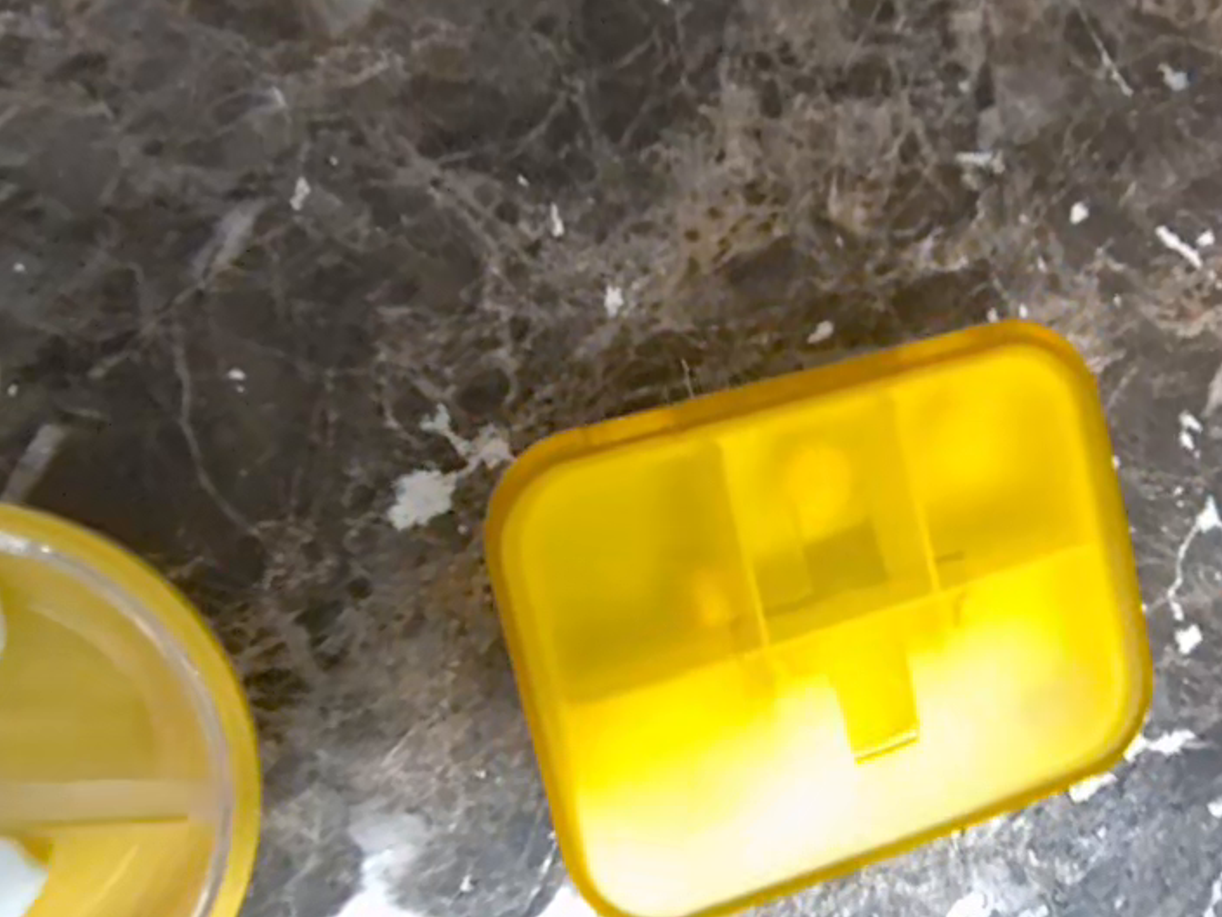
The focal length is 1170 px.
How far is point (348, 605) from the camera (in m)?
0.175
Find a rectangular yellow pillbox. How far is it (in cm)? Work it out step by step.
Location: (816, 577)
Endpoints: (525, 705), (1130, 551)
Span in pixels = √((1130 - 525)² + (705 - 551)²) = 624 px
Real span ≈ 9.6 cm
Depth = focal length × real span / span in pixels = 1170 × 9.6 / 624 = 18.0 cm
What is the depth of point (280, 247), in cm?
16.9
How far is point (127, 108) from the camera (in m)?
0.163
